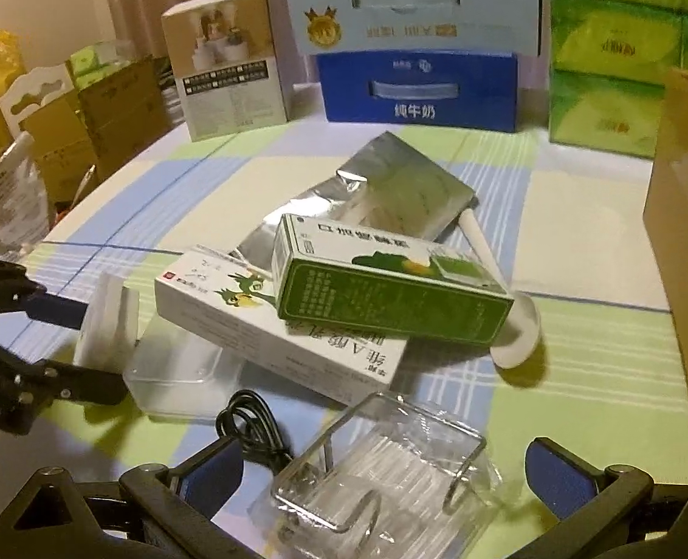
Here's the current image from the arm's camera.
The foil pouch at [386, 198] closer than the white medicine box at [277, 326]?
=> nope
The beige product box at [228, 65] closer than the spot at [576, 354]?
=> nope
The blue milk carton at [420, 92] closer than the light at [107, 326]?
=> nope
